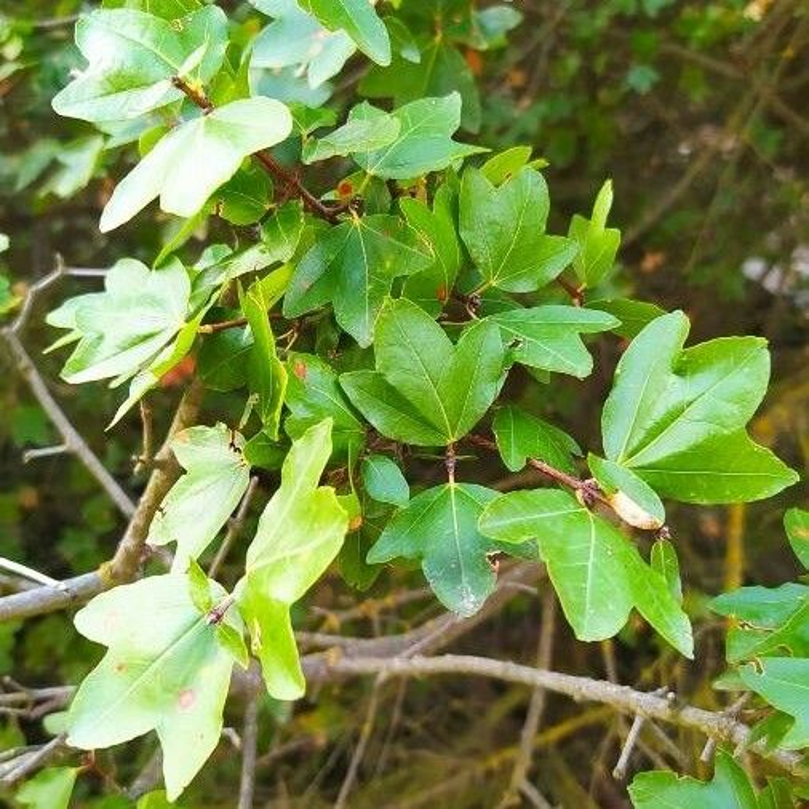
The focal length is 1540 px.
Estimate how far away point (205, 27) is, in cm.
30.4
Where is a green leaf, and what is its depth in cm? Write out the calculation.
Location: (291, 557)
Endpoints: (269, 691), (320, 422)
Size in pixels = √((320 - 269)² + (691 - 422)²) = 274 px
True size ≈ 4.8 cm
Depth = focal length · true size / size in pixels = 1540 · 4.8 / 274 = 27.0 cm
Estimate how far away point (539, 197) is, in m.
0.32
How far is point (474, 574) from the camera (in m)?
0.29
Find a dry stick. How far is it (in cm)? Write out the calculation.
Location: (563, 686)
Endpoints: (330, 661), (800, 760)
Size in pixels = √((800 - 330)² + (760 - 661)²) = 480 px
True size ≈ 11.5 cm
Depth = focal length · true size / size in pixels = 1540 · 11.5 / 480 = 36.9 cm
